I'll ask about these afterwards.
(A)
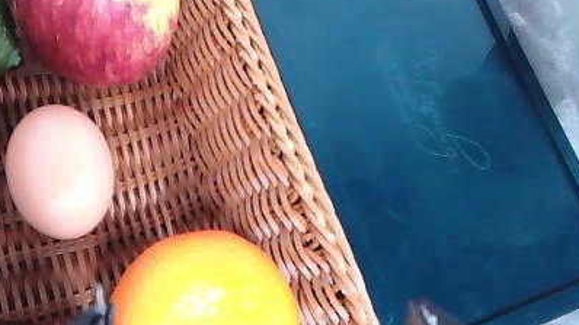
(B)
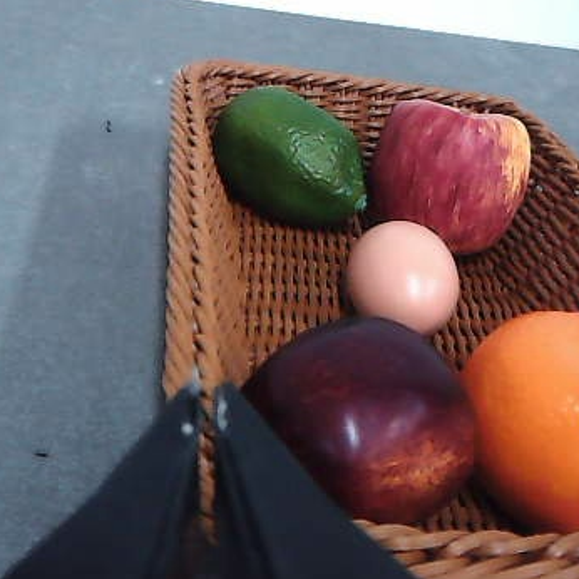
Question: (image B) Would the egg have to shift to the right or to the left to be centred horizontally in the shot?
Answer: left

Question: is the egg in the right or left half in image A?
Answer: left

